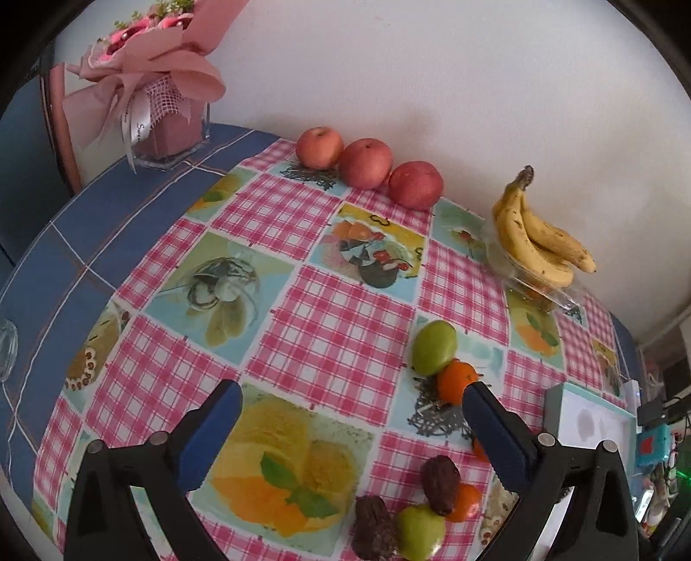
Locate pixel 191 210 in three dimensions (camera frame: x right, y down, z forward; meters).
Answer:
(-0.195, -0.115, 0.269)

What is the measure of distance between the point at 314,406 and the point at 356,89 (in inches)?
17.07

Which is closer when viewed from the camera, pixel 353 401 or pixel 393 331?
pixel 353 401

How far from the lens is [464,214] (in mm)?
395

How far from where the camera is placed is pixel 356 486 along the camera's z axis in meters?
0.169

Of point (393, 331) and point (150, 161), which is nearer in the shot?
point (393, 331)

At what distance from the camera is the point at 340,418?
0.196 m

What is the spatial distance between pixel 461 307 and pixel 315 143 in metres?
0.293

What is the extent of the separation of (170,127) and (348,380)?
0.420 meters

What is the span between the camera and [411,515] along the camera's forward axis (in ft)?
0.460

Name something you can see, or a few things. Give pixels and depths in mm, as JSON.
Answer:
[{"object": "checked tablecloth", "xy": [328, 319], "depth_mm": 239}, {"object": "bananas", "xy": [540, 242], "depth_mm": 292}]

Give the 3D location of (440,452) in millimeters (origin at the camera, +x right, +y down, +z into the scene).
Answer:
(79, 129, 195)

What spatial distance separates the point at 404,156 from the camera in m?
0.379

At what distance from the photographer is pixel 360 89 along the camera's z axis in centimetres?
31.4

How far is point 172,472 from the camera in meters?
0.051

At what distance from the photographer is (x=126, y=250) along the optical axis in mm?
220

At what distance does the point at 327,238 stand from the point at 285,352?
13.4 centimetres

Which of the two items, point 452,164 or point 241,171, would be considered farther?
point 452,164
